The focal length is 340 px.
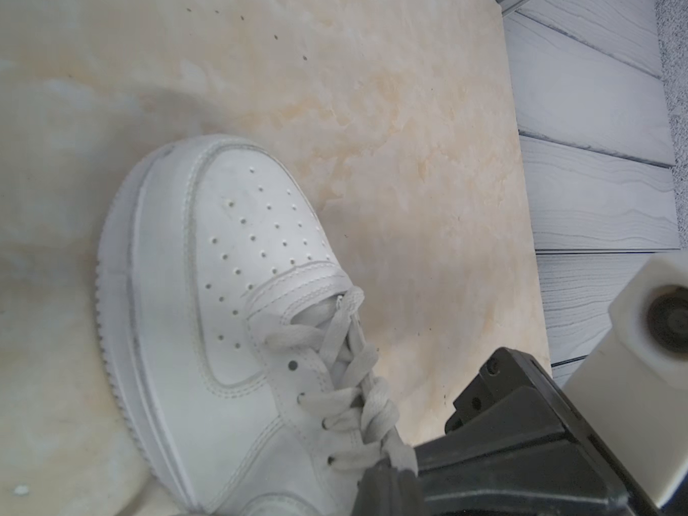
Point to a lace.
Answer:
(399, 455)

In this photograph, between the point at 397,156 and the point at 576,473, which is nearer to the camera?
the point at 576,473

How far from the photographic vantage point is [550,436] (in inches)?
4.36

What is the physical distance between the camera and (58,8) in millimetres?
160

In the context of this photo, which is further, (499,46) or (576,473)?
(499,46)

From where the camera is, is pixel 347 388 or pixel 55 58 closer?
pixel 347 388

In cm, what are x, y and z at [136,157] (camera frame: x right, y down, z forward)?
(-9.4, -4.2, 17.0)

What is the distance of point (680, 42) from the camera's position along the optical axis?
0.49 metres

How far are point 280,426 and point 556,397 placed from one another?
0.364 ft

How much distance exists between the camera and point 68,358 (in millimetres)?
143

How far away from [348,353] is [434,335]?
20.8 centimetres

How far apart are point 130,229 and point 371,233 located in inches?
6.89

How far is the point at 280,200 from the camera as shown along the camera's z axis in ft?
0.51

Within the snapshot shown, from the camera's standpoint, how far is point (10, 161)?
0.467 ft

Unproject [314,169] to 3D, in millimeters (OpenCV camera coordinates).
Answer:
(-19, -56, 245)

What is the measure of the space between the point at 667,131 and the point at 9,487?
775 millimetres

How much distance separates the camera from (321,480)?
124 millimetres

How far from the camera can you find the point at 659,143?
504 mm

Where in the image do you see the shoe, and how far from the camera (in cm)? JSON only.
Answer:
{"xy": [218, 299], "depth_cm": 13.5}
